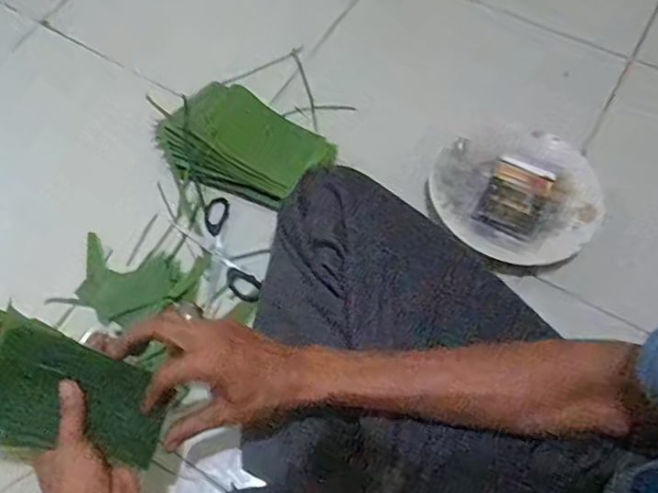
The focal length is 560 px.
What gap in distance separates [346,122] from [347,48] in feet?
1.180

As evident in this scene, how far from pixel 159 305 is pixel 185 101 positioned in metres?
0.305

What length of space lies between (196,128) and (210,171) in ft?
0.241

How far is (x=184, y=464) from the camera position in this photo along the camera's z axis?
22.33 inches

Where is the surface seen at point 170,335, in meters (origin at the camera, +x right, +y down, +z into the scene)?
(-0.129, 0.072, 0.439)

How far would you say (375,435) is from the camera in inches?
19.86

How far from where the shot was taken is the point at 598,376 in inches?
17.52

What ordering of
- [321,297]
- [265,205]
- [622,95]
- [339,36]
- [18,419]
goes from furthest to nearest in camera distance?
[339,36] > [622,95] > [265,205] > [321,297] > [18,419]

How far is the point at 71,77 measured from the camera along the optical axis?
2.711 feet

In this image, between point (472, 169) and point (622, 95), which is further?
point (622, 95)

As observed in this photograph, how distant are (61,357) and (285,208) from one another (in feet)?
0.932

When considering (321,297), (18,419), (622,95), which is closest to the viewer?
(18,419)

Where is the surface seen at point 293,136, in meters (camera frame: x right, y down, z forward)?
(-0.048, -0.142, 0.723)

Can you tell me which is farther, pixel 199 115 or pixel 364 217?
pixel 199 115

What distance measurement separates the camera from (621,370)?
44.3 centimetres

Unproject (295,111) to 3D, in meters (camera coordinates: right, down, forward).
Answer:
(-0.050, -0.190, 0.783)

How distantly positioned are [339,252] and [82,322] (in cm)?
31.9

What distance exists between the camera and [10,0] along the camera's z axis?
2.763ft

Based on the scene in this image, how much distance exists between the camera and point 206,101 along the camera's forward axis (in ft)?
2.494

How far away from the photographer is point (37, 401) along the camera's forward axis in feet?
1.358

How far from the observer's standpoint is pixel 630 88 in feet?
2.957

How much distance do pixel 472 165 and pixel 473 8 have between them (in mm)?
323

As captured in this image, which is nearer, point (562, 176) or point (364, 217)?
point (364, 217)
